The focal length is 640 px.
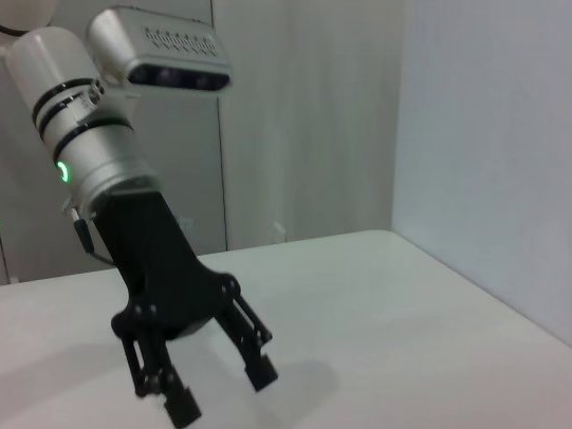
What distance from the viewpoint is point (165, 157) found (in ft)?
6.253

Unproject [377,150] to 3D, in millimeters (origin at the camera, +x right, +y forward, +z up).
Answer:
(164, 1145, 114)

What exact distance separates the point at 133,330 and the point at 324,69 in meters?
1.021

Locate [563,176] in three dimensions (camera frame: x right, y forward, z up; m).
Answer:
(0.244, 0.575, 0.033)

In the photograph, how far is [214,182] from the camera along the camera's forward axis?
1974mm

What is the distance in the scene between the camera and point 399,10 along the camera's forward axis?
1.039 meters

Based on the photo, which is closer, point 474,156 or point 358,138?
point 474,156

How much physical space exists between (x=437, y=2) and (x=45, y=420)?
568 millimetres

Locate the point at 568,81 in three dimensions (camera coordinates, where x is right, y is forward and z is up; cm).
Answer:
(24.2, 55.9, 11.4)

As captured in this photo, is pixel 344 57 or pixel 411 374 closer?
pixel 411 374

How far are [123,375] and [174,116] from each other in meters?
1.407

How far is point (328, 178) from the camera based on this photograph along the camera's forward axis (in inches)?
52.39

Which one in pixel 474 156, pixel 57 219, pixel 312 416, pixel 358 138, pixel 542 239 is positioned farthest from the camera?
pixel 57 219

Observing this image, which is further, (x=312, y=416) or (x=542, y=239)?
(x=542, y=239)

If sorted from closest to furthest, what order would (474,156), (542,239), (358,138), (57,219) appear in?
(542,239) < (474,156) < (358,138) < (57,219)

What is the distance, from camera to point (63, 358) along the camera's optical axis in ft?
1.851

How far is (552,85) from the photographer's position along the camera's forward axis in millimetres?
576

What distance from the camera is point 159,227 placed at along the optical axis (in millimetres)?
378

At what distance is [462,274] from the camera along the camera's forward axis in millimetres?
722

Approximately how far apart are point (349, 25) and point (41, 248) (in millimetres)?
1169

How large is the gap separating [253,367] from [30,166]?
1.556 metres

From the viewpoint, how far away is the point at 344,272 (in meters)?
0.728

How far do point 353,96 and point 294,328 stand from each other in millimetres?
684
